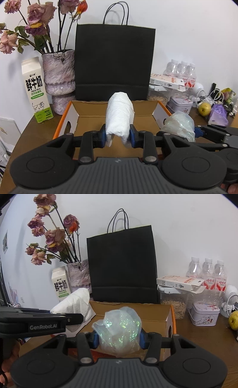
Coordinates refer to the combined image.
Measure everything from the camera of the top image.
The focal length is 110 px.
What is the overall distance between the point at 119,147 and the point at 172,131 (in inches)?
7.63

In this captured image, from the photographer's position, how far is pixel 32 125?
1.046ft

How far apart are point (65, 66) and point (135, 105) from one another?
0.28 m

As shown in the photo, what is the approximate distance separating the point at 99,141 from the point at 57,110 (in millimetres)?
363

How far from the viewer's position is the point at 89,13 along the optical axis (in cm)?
32.6

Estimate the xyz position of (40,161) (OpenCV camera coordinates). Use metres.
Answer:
(-0.047, 0.037, 0.047)

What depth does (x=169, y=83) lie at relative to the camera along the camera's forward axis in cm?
36.6

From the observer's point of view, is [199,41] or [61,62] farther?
[199,41]

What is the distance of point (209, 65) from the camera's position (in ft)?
1.57

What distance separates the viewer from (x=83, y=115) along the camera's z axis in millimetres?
393

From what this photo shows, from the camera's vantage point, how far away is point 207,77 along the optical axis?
52.0 centimetres

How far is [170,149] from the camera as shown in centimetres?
6.8

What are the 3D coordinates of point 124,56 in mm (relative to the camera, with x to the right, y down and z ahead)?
(21, -134, 324)

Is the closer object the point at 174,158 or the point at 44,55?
the point at 174,158

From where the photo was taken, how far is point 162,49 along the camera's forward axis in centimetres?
42.9

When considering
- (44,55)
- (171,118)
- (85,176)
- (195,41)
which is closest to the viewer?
(85,176)

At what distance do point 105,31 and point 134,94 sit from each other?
0.763ft
